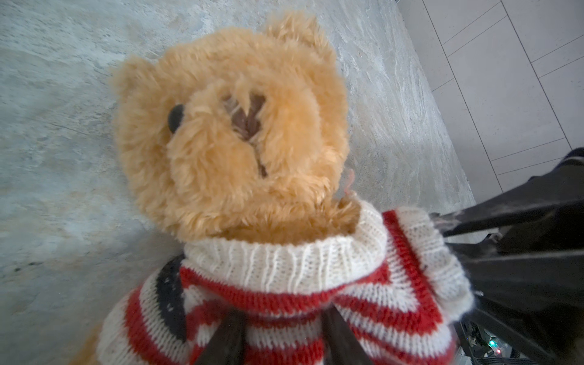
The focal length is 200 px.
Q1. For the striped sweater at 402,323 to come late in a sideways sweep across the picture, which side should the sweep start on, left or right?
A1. left

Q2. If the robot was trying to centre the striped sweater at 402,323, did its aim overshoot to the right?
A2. no

